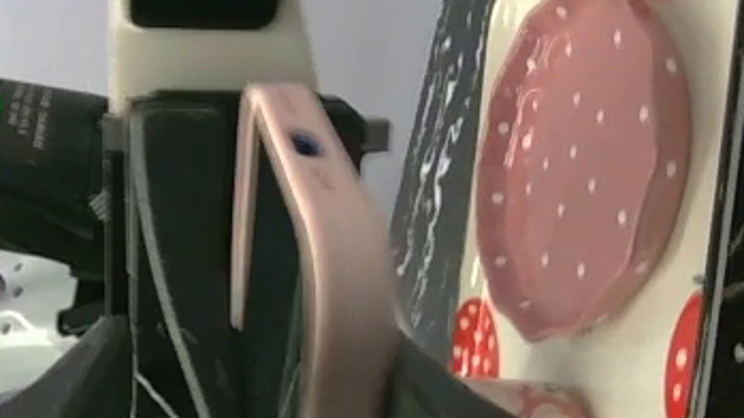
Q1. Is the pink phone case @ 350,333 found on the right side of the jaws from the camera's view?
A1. Yes.

